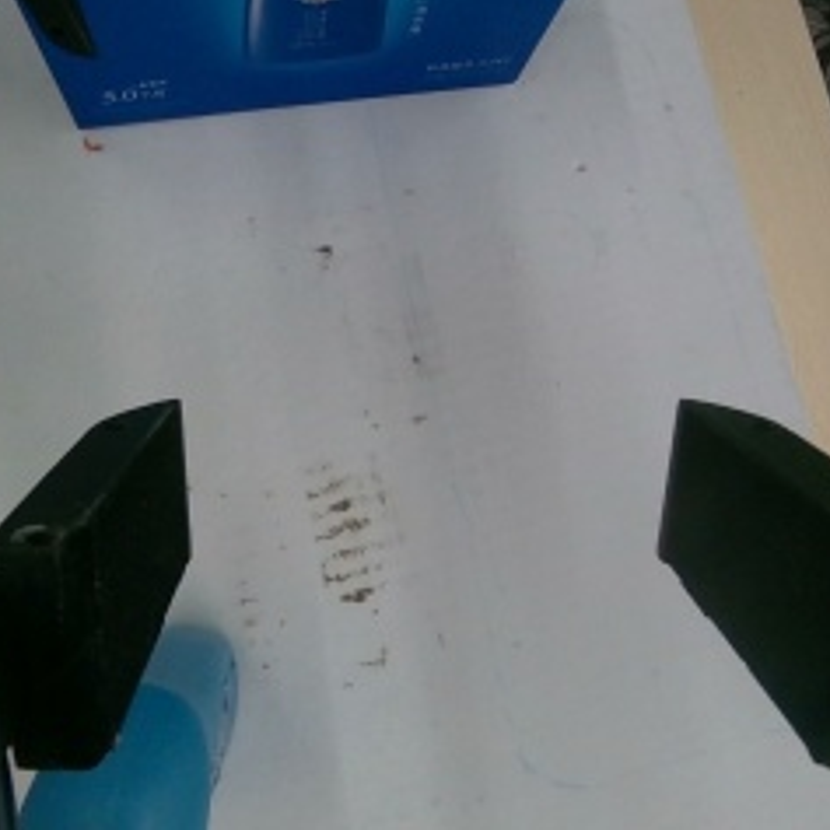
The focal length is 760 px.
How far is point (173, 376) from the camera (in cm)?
38.9
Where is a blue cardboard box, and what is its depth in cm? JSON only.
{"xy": [159, 54], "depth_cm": 35.1}
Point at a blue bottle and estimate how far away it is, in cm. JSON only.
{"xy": [148, 789], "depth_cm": 20.4}
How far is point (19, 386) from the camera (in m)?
0.38
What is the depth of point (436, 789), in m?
0.37
